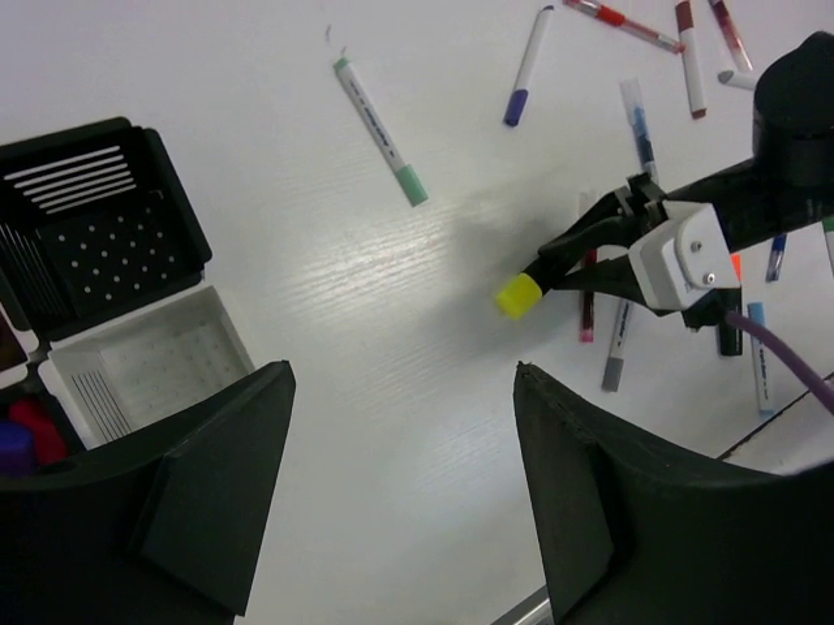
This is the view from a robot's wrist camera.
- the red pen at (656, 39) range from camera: 0.51 meters
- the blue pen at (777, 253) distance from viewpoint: 0.57 meters
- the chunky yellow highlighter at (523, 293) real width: 0.04 meters
